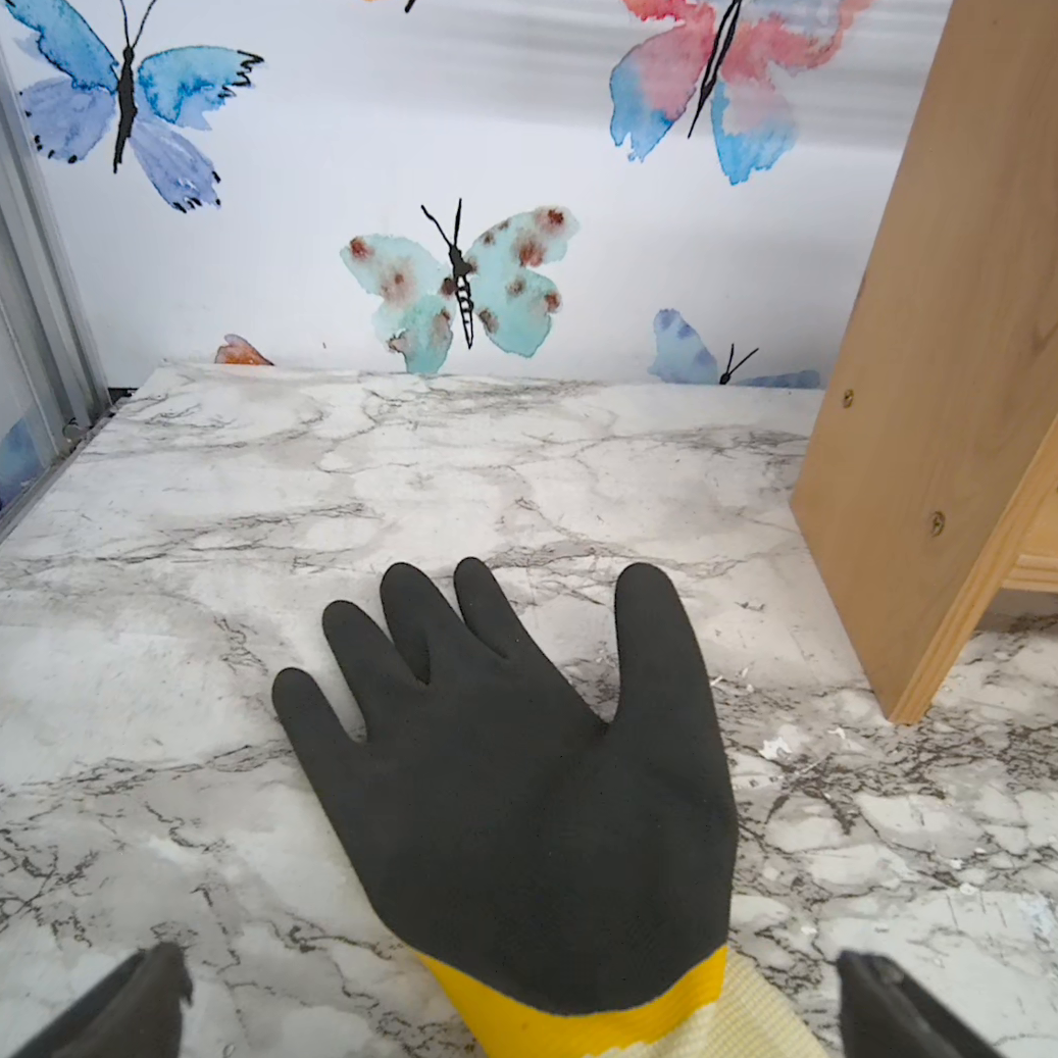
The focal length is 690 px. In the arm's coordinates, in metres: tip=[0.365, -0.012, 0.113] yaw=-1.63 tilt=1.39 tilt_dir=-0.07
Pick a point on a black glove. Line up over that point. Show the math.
Black glove: at (539, 833)
Where the gripper would land: below the picture
Offset right in the picture: about 0.014 m
Offset up in the picture: about 0.078 m
Picture right, in the arm's axes = (cos(yaw), sin(yaw)) = (cos(-1.63), sin(-1.63)) = (-0.059, -0.998)
Picture up, in the arm's axes = (-sin(yaw), cos(yaw)) = (0.998, -0.059)
Move = offset right * picture right + offset up * picture up = 0.014 * (-0.059, -0.998) + 0.078 * (0.998, -0.059) = (0.077, -0.019) m
Target = tip + move = (0.365, -0.012) + (0.077, -0.019) = (0.442, -0.031) m
Distance to move = sqrt(0.077^2 + (-0.019)^2) = 0.079 m
Lined up before the move (within 0.02 m)? 0.079 >= 0.02, so no
